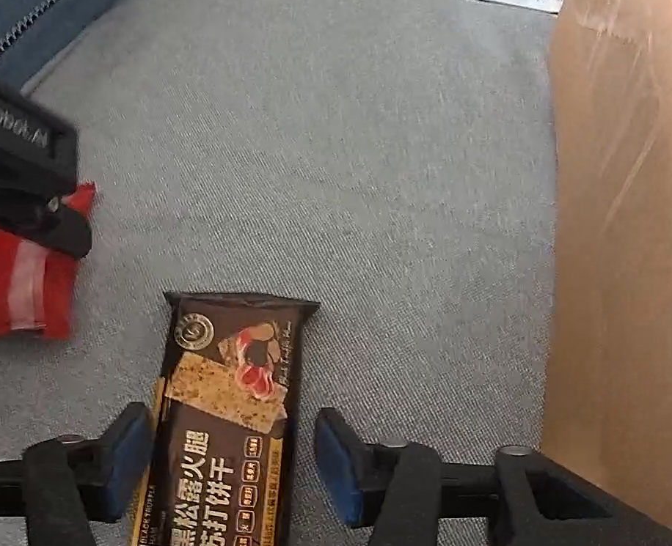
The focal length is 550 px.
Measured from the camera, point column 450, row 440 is 7.1 inches away.
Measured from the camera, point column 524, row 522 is 2.7 inches away.
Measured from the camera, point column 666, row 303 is 4.6 inches away.
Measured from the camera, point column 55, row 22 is 11.4 inches away.
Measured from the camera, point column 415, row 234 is 8.9 inches away.
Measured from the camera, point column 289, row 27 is 12.0 inches away.
